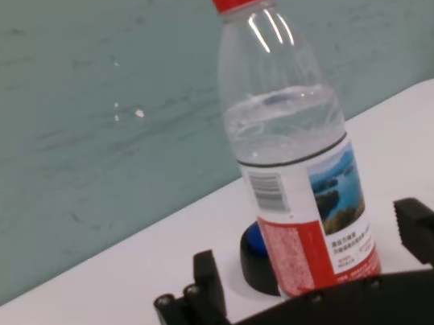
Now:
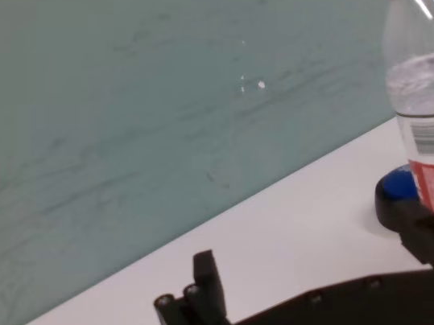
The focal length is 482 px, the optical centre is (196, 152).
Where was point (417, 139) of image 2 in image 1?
[257, 192]
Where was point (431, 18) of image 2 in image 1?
[267, 50]
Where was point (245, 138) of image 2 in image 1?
[120, 173]
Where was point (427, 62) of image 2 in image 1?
[263, 102]
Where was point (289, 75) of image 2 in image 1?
[172, 104]
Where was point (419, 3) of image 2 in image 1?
[253, 29]
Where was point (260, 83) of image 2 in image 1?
[138, 111]
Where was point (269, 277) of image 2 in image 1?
out of view
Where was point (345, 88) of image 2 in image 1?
hidden
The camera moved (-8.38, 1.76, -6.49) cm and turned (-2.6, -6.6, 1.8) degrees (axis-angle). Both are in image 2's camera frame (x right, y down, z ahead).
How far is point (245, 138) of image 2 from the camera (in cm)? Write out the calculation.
In image 1: (120, 173)
Lens distortion: small
Corrected for the turn = (120, 173) rotated by (2.6, 6.6, -1.8) degrees = (177, 152)
Disparity in x = 177 - 245 = -68 px
Pixels from centre = 177 - 196 = -19 px
Depth = (focal length × move right - pixels from centre × move ahead) / disparity = (482 × (-8.38) - (-19) × (-6.49)) / (-68) = (-4039.16 - 123.31) / (-68) = -4162.47 / (-68) = 61.2 cm
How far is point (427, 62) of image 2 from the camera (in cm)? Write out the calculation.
In image 1: (263, 102)
Lens distortion: small
Corrected for the turn = (263, 102) rotated by (2.6, 6.6, -1.8) degrees = (319, 75)
Disparity in x = 319 - 427 = -108 px
Pixels from centre = 319 - 196 = 123 px
Depth = (focal length × move right - pixels from centre × move ahead) / disparity = (482 × (-8.38) - 123 × (-6.49)) / (-108) = (-4039.16 - (-798.27)) / (-108) = -3240.89 / (-108) = 30.0 cm
